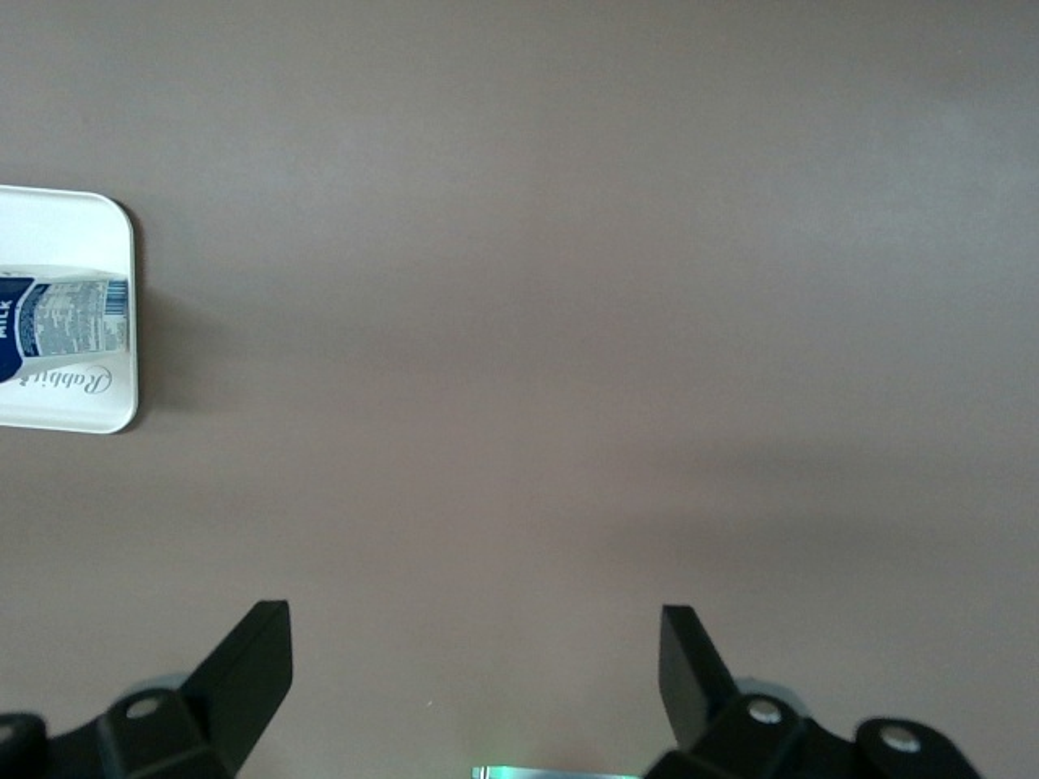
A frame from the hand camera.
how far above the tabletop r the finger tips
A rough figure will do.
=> The tips are 426 millimeters up.
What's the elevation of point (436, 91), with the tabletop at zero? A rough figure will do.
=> Its height is 0 millimeters.
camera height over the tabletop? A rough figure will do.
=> The camera is at 576 millimeters.
